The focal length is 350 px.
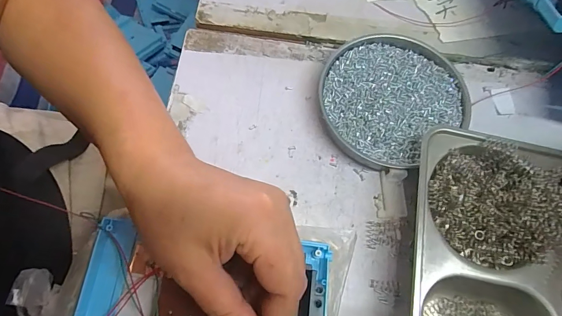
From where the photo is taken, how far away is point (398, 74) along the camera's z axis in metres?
0.347

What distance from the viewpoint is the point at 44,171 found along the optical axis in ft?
1.108

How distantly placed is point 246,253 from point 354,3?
1.022 ft

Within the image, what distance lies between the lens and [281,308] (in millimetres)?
179

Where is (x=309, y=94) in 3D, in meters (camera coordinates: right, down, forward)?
(0.027, -0.062, 0.348)

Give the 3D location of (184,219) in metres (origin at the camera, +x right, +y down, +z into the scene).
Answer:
(-0.049, 0.031, 0.180)

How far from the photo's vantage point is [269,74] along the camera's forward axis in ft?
1.166

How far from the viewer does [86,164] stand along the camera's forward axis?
0.387 metres

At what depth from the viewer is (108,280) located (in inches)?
9.68

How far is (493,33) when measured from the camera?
381 millimetres

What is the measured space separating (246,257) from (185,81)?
0.724 feet

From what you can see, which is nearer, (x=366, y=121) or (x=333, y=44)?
(x=366, y=121)

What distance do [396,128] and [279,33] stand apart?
0.152m

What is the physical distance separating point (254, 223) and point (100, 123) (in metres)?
0.118

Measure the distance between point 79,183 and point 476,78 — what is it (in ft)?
1.429

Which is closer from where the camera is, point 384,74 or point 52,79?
point 52,79

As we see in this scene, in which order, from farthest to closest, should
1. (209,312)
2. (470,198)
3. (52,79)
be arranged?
(470,198) > (52,79) > (209,312)

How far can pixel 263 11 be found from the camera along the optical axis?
1.217 feet

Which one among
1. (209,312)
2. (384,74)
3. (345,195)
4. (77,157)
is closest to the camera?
(209,312)

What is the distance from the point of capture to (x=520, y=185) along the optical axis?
28.0 centimetres

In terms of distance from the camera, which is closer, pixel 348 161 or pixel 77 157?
pixel 348 161

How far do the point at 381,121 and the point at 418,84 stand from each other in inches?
2.20

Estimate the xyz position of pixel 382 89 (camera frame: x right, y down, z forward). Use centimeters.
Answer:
(9.8, -6.6, 34.4)
